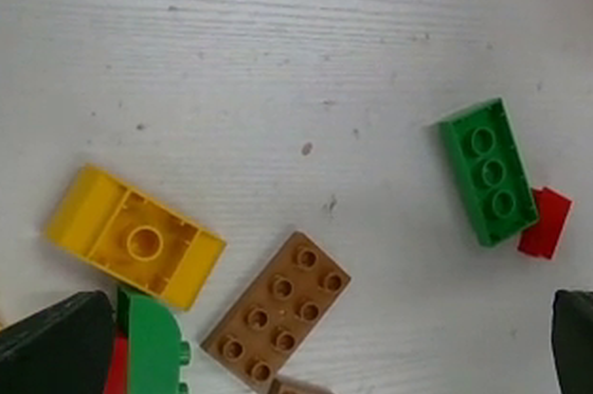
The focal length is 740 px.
> Shove the yellow brick located at (108, 224) away from the green brick located at (478, 139): does it go left or right in this picture?
left
> If a detector's box slid from the yellow brick located at (108, 224) onto the green brick located at (478, 139) by mistake, did it slide right or left?
right
